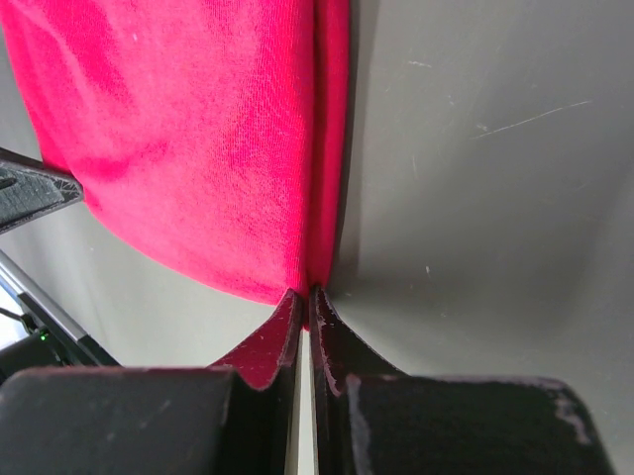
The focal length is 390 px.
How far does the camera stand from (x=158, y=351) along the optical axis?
0.961ft

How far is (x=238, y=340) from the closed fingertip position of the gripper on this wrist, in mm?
78

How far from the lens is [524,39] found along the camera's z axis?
0.079m

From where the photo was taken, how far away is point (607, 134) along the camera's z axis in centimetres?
7.7

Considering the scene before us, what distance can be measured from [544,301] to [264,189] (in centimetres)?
8.9

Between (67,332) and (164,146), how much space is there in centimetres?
37.9

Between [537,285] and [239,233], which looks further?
[239,233]

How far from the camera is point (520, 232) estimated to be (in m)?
0.095

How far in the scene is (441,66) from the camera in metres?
0.091

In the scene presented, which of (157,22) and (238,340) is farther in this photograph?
(238,340)

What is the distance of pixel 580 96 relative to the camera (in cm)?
7.8

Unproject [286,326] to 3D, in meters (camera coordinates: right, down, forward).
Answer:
(-0.008, 0.022, 0.102)

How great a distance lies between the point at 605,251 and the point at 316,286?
0.086 m

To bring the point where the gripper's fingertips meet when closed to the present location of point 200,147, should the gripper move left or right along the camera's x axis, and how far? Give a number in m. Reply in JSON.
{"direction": "left", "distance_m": 0.039}

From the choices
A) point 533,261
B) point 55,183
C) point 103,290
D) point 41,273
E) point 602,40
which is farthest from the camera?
point 41,273

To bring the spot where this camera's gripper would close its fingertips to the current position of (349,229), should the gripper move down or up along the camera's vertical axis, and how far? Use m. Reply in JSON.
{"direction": "up", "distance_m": 0.024}

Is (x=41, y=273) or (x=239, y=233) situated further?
(x=41, y=273)

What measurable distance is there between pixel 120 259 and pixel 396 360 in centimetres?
20.8

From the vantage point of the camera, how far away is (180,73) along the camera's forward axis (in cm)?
13.4

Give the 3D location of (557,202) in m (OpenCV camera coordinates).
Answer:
(0.055, -0.009, 0.088)

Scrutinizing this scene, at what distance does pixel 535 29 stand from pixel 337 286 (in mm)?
96

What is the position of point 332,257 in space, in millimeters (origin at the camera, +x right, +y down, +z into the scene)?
(5, 6, 139)

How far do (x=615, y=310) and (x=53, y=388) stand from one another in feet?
0.354

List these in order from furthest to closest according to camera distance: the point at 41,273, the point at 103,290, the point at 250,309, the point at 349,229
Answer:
the point at 41,273, the point at 103,290, the point at 250,309, the point at 349,229

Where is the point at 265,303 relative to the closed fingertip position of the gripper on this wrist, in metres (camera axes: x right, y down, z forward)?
(-0.017, 0.006, 0.011)

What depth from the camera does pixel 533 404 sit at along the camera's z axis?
32mm

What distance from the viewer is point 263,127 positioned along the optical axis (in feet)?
0.395
